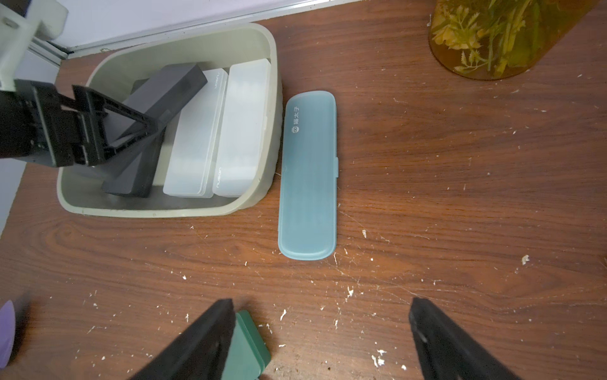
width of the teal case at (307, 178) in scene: 7.7 cm
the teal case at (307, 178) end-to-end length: 21.9 cm
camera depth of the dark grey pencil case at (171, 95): 32.4 cm
